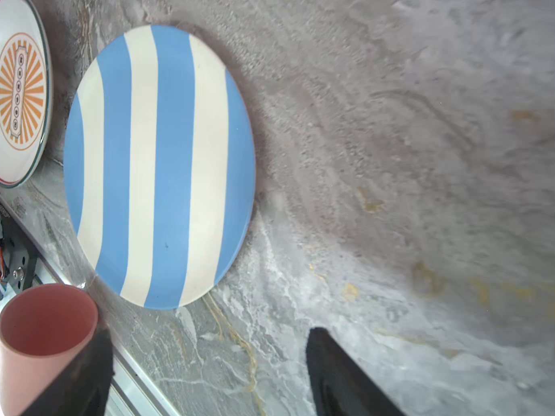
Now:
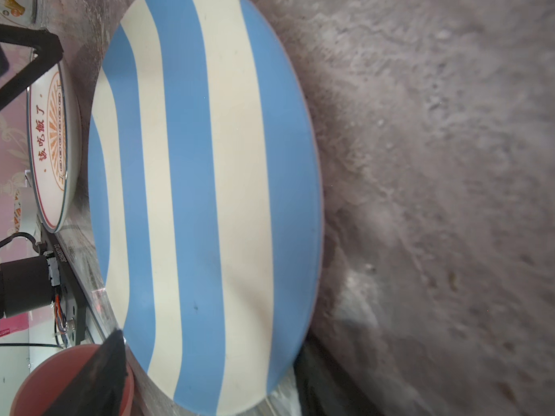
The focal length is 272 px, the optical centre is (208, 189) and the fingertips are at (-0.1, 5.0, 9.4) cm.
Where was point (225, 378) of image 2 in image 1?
[186, 285]
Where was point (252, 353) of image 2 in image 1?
[207, 264]
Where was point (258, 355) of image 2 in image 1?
[210, 264]
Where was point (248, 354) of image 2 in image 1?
[203, 266]
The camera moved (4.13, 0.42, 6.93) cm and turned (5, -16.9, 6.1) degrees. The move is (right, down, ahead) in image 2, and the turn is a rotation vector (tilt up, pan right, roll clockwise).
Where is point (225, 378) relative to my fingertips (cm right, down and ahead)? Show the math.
Match in image 1: (186, 285)
Lens distortion: small
Without the rotation = (186, 285) rotated by (-5, 16.9, -6.1) degrees = (280, 313)
Parallax in y = 313 - 378 = -65 px
Pixels from centre = 313 - 189 = 124 px
Depth = (focal length * move down - pixels from centre * move ahead) / parallax = (272 * 0.42 - 124 * 6.93) / (-65) = (114.24 - 859.32) / (-65) = -745.08 / (-65) = 11.5 cm
Right of the camera: about 0.7 cm
Down from the camera: about 7.5 cm
Offset = (right, down, depth) - fingertips = (0.7, 7.5, 11.5) - (-0.1, 5.0, 9.4) = (0.8, 2.5, 2.1) cm
Between the fingers? no
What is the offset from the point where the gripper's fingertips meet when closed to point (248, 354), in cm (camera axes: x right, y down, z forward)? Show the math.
Match in image 1: (203, 266)
Lens distortion: small
Without the rotation = (203, 266) rotated by (-5, 16.9, -6.1) degrees = (297, 292)
Parallax in y = 292 - 354 = -62 px
Pixels from centre = 292 - 189 = 103 px
Depth = (focal length * move down - pixels from centre * move ahead) / parallax = (272 * 0.42 - 103 * 6.93) / (-62) = (114.24 - 713.79) / (-62) = -599.55 / (-62) = 9.7 cm
Right of the camera: about 1.4 cm
Down from the camera: about 5.5 cm
Offset = (right, down, depth) - fingertips = (1.4, 5.5, 9.7) - (-0.1, 5.0, 9.4) = (1.5, 0.5, 0.3) cm
Between the fingers? yes
